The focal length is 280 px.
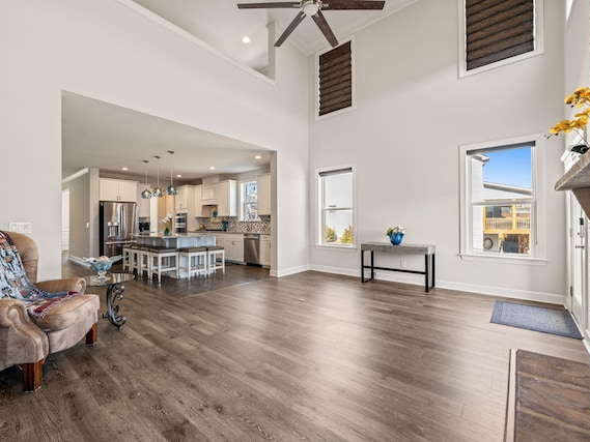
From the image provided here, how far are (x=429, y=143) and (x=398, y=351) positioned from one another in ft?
12.5

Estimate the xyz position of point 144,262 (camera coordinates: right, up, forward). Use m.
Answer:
(-3.63, -0.99, 6.66)

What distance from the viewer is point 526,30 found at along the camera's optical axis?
427 centimetres

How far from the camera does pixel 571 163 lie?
10.9ft

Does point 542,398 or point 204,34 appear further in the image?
point 204,34

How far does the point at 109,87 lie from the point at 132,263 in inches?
165

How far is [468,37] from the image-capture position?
476 centimetres

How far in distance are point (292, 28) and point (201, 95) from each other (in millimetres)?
1686

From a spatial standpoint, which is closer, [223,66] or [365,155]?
[223,66]

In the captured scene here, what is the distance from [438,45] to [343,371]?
17.9ft

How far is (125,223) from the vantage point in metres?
8.36

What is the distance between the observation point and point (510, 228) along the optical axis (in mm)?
4459

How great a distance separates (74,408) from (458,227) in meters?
5.16

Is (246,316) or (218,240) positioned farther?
(218,240)

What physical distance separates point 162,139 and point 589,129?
5.60 meters

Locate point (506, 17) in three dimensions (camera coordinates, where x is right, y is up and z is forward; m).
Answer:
(3.16, 3.07, 4.42)

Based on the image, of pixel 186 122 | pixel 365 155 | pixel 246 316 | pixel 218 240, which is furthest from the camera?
pixel 218 240

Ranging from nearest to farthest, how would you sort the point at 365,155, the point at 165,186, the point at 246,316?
the point at 246,316 → the point at 365,155 → the point at 165,186

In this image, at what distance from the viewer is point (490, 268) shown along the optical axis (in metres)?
4.52

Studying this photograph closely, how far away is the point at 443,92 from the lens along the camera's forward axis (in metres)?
4.94

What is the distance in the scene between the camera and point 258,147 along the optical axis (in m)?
5.59

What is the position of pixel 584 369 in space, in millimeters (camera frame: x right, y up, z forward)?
(2256, -1160, 2335)

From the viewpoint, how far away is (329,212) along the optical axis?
6.52 m
